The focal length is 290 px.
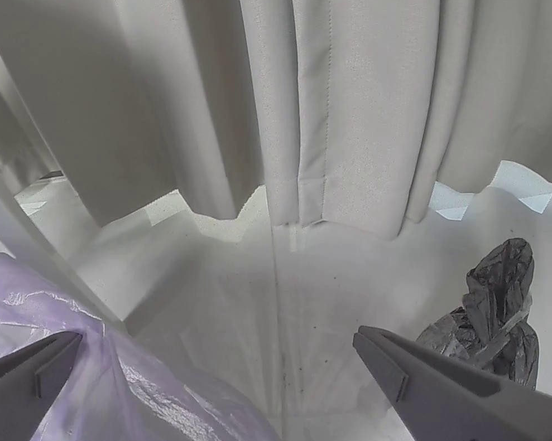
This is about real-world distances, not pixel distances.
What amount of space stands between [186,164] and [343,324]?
0.282 meters

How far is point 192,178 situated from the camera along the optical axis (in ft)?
1.256

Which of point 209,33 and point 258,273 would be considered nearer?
point 209,33

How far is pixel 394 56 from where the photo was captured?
0.720 ft

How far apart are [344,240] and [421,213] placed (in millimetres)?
114

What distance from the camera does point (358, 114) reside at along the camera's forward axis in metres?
0.273

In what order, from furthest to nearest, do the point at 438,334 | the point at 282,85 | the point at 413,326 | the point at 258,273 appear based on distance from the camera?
the point at 258,273 > the point at 413,326 > the point at 282,85 > the point at 438,334

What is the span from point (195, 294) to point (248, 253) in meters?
0.095

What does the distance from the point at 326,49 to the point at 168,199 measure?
1.249 ft

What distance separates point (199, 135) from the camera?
319 mm

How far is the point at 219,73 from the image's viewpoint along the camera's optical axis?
0.908 feet

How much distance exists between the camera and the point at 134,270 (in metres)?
0.398

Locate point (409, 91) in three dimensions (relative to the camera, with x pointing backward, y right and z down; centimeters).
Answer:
(-23.6, 12.2, -11.0)

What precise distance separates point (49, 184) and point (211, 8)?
0.607 meters

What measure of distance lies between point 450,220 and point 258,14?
0.403 m

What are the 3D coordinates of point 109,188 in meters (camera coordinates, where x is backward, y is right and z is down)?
(-0.396, -0.255, -0.047)

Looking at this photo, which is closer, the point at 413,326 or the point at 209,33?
the point at 209,33

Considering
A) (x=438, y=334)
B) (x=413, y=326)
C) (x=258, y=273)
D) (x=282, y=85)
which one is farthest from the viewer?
(x=258, y=273)

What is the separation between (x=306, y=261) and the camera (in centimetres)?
40.0

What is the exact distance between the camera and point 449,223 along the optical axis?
1.412 ft

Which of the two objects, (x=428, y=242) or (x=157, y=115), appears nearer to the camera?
(x=157, y=115)

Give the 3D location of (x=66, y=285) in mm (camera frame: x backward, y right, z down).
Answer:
(-225, -194, 66)

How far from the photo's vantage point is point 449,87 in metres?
0.263
